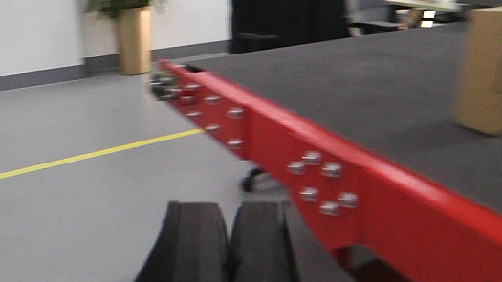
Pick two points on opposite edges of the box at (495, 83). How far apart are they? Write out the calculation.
Actual size ~ 14.4 cm
Edges: (495, 8), (495, 134)
Size in pixels = 134 - 8 = 126 px
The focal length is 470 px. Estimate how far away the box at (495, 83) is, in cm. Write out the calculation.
Distance = focal length * actual size / size in pixels = 470 * 14.4 / 126 = 53.7 cm
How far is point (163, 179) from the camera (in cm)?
220.3
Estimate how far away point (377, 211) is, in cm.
44.7
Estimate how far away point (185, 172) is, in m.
2.27
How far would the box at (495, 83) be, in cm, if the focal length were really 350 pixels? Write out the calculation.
Distance = focal length * actual size / size in pixels = 350 * 14.4 / 126 = 40.0 cm
